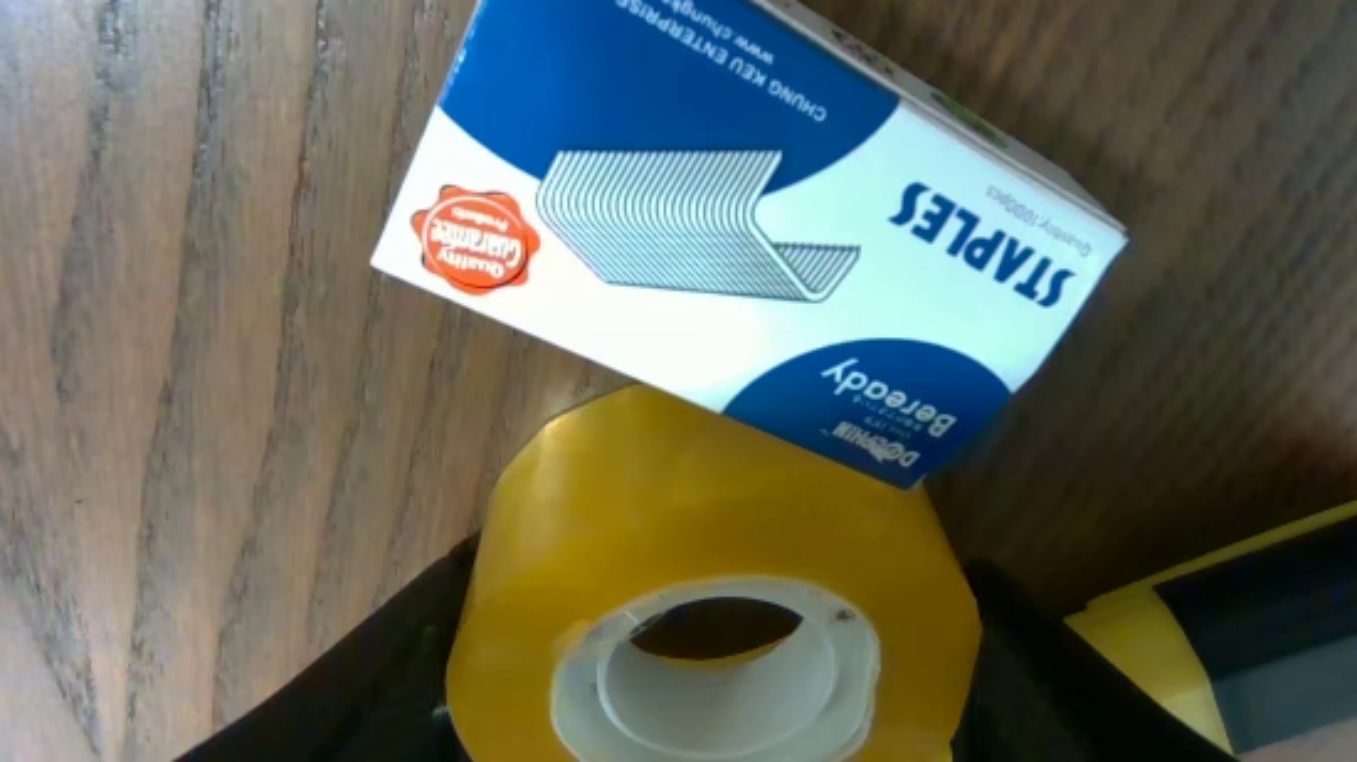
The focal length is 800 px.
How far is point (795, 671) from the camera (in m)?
0.089
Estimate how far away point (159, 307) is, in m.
0.074
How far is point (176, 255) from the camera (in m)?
0.072
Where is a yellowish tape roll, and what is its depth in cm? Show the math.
Position in the image: (662, 511)
Opposite edges: (474, 574), (961, 574)
Span in pixels = 961 − 474 = 487 px
Real span ≈ 4.6 cm
Depth = focal length × real span ÷ span in pixels = 800 × 4.6 ÷ 487 = 7.6 cm
